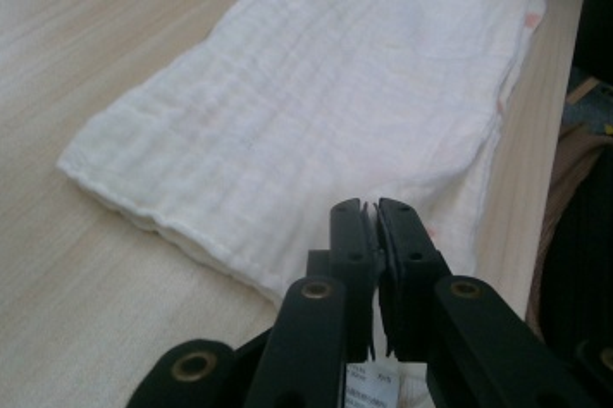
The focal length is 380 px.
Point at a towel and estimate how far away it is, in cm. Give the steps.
Location: (333, 100)
Edge pixels: (64, 152), (493, 152)
Span in the image = 493 - 64 = 429 px
Real span ≈ 18.0 cm
Depth = focal length * real span / span in the image = 380 * 18.0 / 429 = 15.9 cm
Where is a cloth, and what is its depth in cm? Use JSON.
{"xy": [581, 145], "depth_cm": 29.5}
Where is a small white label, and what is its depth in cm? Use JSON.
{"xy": [372, 383], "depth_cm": 9.9}
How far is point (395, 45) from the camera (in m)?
0.199
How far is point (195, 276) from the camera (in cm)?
12.1
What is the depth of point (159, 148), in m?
0.138
